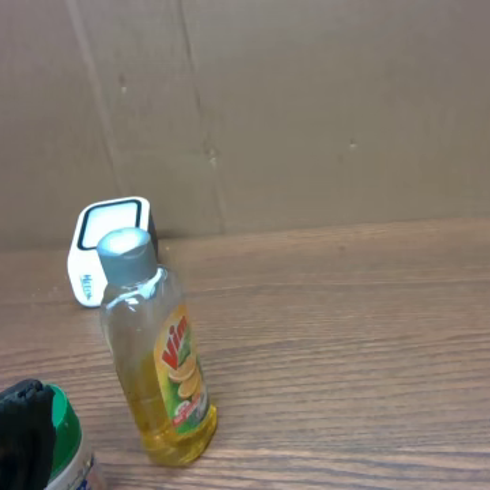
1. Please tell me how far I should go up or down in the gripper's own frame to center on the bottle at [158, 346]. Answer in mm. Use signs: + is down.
95
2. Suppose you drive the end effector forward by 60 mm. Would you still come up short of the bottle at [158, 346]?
Yep.
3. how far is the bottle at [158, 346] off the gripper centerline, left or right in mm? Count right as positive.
-76
